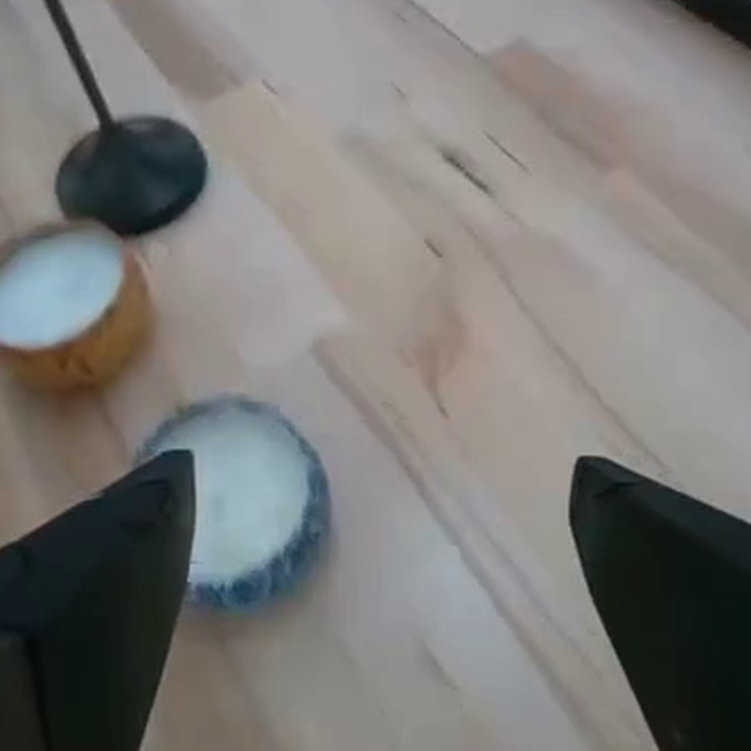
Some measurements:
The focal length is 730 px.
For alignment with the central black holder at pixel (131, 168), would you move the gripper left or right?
left
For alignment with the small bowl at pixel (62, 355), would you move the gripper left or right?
left
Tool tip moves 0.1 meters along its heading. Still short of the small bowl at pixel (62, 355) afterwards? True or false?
true
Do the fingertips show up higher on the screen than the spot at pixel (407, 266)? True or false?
false
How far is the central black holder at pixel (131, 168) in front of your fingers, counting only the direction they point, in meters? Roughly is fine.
0.23 meters
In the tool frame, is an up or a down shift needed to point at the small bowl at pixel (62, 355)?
down
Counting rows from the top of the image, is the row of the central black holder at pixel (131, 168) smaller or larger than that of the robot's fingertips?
smaller
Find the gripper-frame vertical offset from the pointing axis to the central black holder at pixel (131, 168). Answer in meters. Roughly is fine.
up: 0.02 meters
